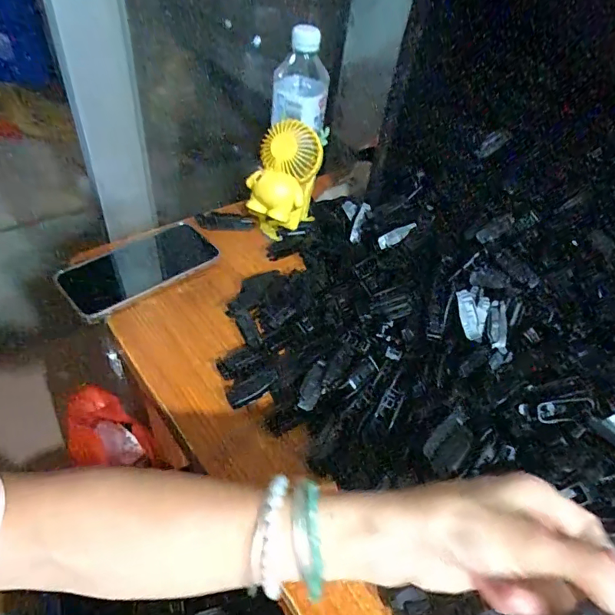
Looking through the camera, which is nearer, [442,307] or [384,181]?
[442,307]

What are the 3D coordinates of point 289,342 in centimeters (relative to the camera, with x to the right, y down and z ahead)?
(-1.7, 3.4, 43.8)

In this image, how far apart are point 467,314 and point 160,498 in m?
0.319

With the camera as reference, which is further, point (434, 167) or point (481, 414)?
point (434, 167)

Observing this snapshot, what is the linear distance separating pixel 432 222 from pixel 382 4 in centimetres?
52.7

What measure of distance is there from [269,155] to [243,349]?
0.214m

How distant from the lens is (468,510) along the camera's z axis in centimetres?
22.2

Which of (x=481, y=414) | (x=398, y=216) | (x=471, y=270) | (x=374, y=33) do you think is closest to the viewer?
(x=481, y=414)

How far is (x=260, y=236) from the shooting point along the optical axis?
1.880 ft

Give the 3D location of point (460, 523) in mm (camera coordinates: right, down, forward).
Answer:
(74, 104, 219)

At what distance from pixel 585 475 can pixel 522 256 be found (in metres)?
0.230

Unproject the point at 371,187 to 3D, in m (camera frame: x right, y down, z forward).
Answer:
(0.076, -0.142, 0.535)

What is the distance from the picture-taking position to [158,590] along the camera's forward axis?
0.254m

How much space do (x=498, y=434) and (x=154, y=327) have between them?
33.3 cm

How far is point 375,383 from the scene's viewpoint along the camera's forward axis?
1.269 feet

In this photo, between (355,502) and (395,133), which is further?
(395,133)

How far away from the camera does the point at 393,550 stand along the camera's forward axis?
23.1 cm

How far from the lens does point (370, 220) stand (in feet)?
1.700

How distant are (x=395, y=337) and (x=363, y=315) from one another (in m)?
0.040

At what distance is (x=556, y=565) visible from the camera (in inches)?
8.21

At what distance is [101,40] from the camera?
0.367 meters

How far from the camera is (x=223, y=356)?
0.443 m

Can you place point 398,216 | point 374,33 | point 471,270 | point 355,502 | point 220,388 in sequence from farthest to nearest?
point 374,33, point 398,216, point 471,270, point 220,388, point 355,502
